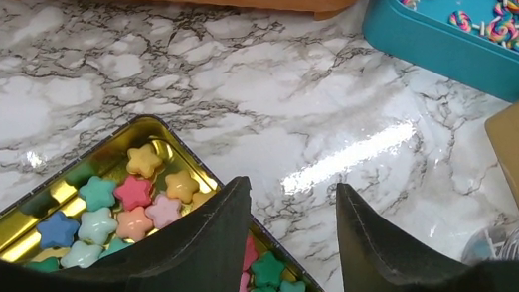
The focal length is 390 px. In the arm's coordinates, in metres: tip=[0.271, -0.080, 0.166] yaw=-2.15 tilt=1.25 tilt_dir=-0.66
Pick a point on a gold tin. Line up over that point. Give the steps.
Gold tin: at (11, 232)
Where the gripper would land: (260, 231)
Gap right in the image ≈ -0.150 m
Gap up in the image ≈ -0.003 m
Image right, in the arm's axes = (cos(yaw), sin(yaw)) = (cos(-2.15), sin(-2.15)) = (-0.547, -0.837)
Image up, in the arm's axes = (-sin(yaw), cos(yaw)) = (0.837, -0.547)
Move = gap right * image right + gap up * image up = -0.150 * (-0.547, -0.837) + (-0.003) * (0.837, -0.547) = (0.080, 0.127) m
Goal = tip + move = (0.271, -0.080) + (0.080, 0.127) = (0.351, 0.047) m
Distance to move = sqrt(0.080^2 + 0.127^2) = 0.150 m
Lined up before moving (within 0.02 m)? 0.150 >= 0.02, so no
